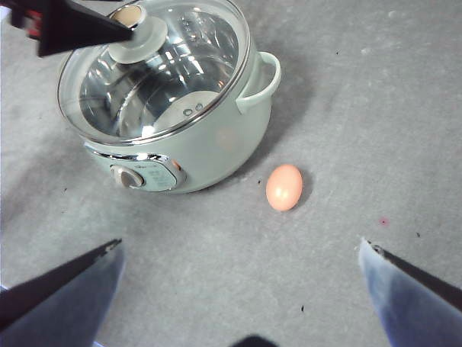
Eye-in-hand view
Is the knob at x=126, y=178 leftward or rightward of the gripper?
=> Left.
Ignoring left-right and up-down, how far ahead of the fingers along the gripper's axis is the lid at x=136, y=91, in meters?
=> Estimated 0.403 m.
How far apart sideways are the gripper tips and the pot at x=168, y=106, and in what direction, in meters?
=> That's 0.124 m to the left.
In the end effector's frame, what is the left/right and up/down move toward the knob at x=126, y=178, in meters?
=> In the gripper frame, pointing the fingers straight at the knob at x=126, y=178 calls for a shift of 0.142 m to the left and 0.068 m down.
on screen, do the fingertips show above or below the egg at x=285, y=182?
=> In the photo, the fingertips are below the egg at x=285, y=182.
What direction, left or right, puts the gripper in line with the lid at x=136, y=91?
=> Going by the photo, left.
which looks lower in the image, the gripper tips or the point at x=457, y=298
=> The point at x=457, y=298 is lower in the image.
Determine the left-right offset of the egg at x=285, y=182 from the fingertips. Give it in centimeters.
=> For the egg at x=285, y=182: 4.2 cm to the right.
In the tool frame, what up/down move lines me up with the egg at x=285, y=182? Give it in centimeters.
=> In the gripper's own frame, the vertical correction needed to align with the egg at x=285, y=182 is 7.2 cm down.
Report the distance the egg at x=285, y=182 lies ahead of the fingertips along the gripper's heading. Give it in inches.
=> Approximately 10.1 in.
